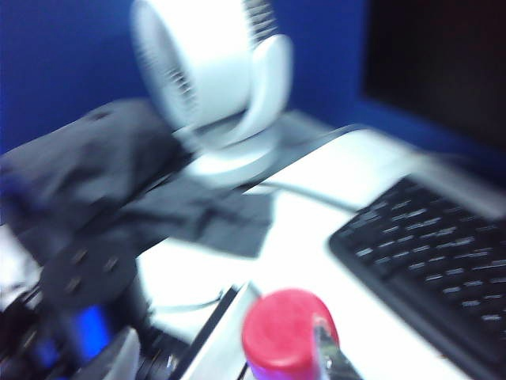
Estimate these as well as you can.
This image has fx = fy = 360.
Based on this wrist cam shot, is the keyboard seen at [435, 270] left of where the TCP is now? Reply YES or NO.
NO

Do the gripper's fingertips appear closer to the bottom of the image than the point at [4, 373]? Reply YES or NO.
NO.

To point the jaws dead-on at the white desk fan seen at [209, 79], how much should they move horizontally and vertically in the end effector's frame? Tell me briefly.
Move 2.5 inches left and 1.7 inches down.

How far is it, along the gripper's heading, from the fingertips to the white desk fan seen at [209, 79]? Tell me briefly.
Approx. 16.5 inches.

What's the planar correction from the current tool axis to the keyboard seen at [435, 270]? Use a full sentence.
It's 7.2 inches right and 7.0 inches down in the gripper's frame.

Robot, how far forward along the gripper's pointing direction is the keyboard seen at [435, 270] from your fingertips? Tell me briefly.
8.2 inches from the fingertips.

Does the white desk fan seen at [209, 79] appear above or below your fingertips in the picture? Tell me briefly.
In the picture, the white desk fan seen at [209, 79] is above the fingertips.

